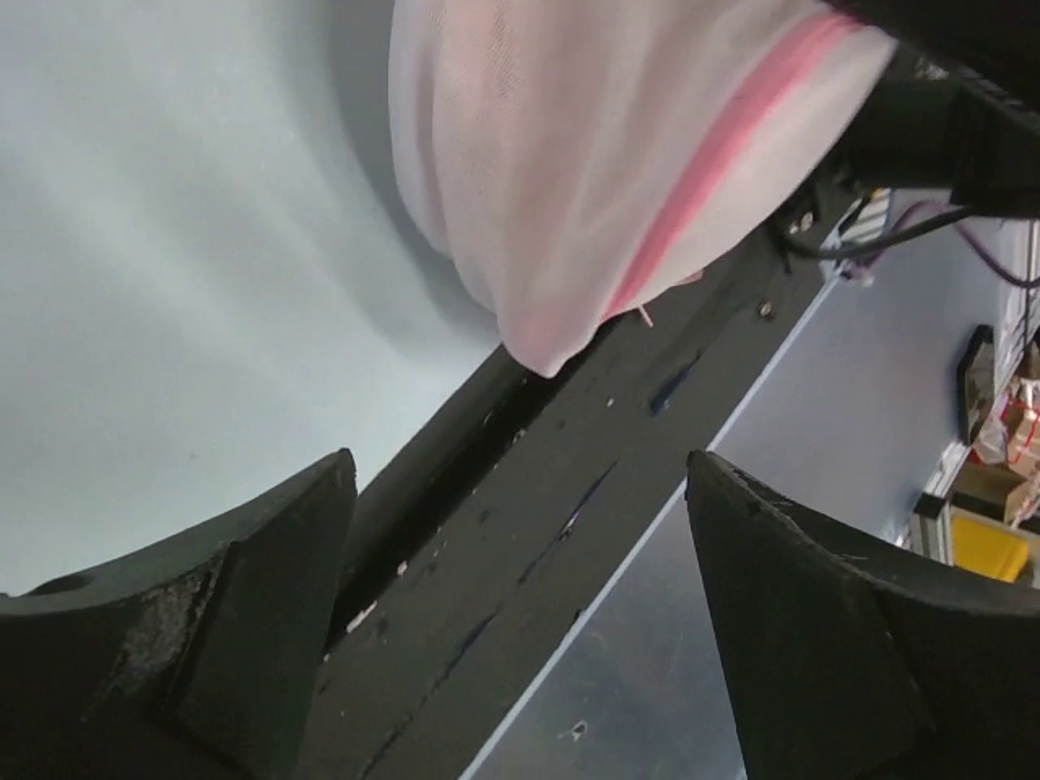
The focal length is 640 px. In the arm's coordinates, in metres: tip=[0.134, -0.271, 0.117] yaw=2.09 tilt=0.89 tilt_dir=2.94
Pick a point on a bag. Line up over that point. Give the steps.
Bag: at (590, 150)
Spot straight below the gripper: (336, 388)
Error right in the image ≈ 0.042 m
Error up in the image ≈ 0.075 m
Image right, in the arm's axes = (cos(yaw), sin(yaw)) = (cos(2.09), sin(2.09)) = (-0.496, 0.868)
Image up, in the arm's axes = (-sin(yaw), cos(yaw)) = (-0.868, -0.496)
Move = error right × image right + error up × image up = 0.042 × (-0.496, 0.868) + 0.075 × (-0.868, -0.496) = (-0.086, -0.001) m
New position = tip + move = (0.134, -0.271) + (-0.086, -0.001) = (0.048, -0.272) m
Distance to move = √((-0.086)² + (-0.001)²) = 0.086 m
Lined up before moving (within 0.02 m)? 0.086 ≥ 0.02, so no
